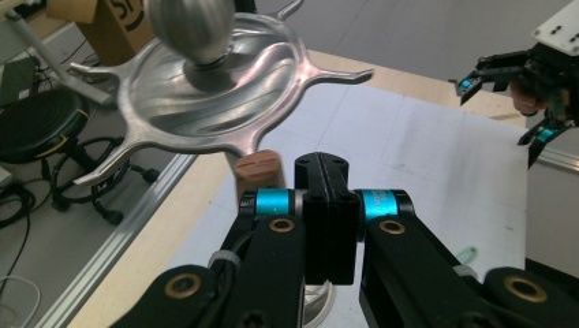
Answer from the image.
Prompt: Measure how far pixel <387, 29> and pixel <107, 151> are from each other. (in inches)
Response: 65.8 in

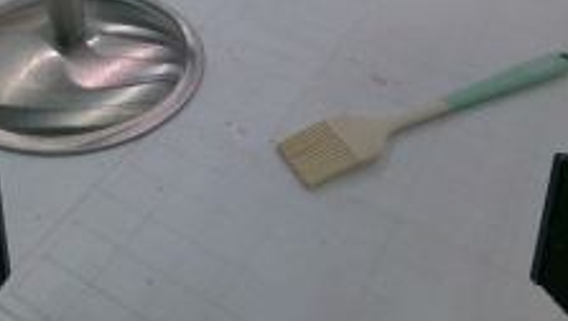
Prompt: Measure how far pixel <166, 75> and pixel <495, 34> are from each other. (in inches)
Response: 8.4 in

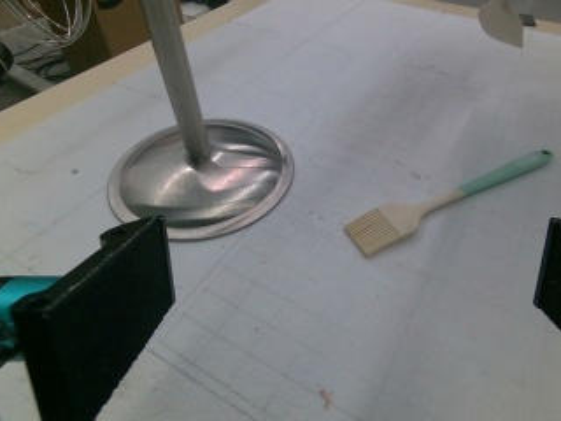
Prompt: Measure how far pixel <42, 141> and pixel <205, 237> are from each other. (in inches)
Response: 8.2 in

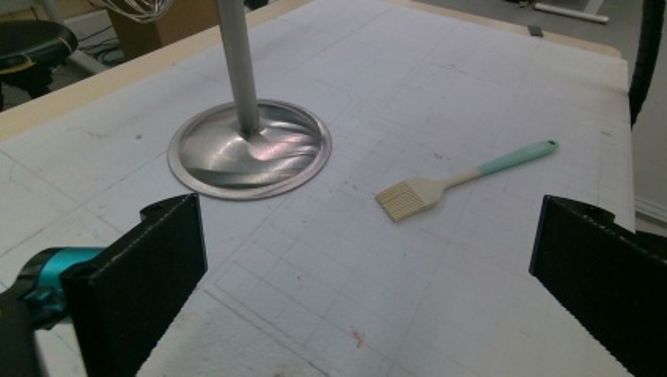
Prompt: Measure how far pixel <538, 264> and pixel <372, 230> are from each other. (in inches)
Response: 6.7 in

